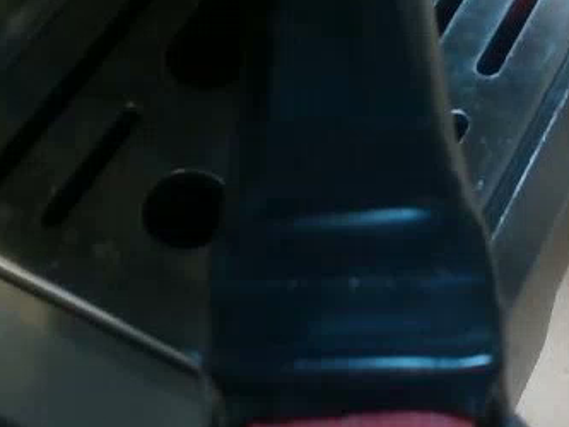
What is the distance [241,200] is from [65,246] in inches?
4.72

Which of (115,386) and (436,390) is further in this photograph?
(115,386)

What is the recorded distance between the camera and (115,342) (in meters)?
0.198

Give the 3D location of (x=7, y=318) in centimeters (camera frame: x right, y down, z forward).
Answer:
(-5.4, 2.0, 20.3)

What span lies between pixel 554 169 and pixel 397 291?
0.468ft

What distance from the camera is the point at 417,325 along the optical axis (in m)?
0.087

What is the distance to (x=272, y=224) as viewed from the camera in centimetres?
9.2

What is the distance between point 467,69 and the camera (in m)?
0.234

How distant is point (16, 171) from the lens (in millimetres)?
217

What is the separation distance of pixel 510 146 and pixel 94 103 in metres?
0.090

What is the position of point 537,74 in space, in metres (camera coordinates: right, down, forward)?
(0.057, -0.031, 0.233)

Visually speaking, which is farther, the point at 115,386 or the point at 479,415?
the point at 115,386

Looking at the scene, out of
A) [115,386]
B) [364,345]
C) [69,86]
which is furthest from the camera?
[69,86]

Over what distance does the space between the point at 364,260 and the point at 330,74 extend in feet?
0.075

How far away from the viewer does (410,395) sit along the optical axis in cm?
8.6

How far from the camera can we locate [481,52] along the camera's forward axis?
0.777 ft

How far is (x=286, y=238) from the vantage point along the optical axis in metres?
0.091

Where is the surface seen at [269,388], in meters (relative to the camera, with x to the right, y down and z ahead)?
(-0.001, 0.015, 0.085)

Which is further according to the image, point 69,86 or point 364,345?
point 69,86

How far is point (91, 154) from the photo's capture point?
0.720ft

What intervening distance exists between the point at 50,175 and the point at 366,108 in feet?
0.421

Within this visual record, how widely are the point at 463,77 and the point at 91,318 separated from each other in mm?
98

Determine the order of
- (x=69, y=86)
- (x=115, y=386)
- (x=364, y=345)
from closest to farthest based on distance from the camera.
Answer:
(x=364, y=345)
(x=115, y=386)
(x=69, y=86)
